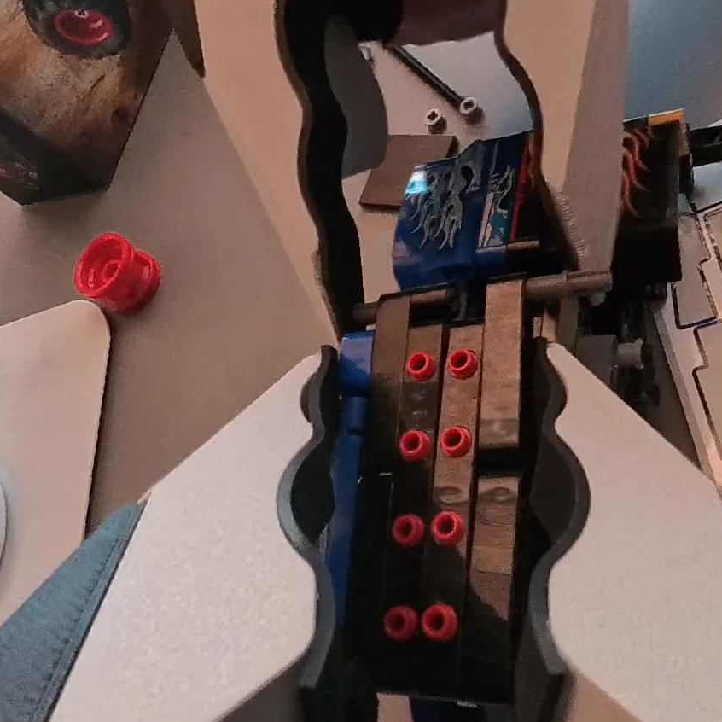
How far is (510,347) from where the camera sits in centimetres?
12.8

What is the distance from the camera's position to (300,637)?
2.85 inches

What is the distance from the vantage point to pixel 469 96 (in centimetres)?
27.7

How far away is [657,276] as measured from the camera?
15.7 cm
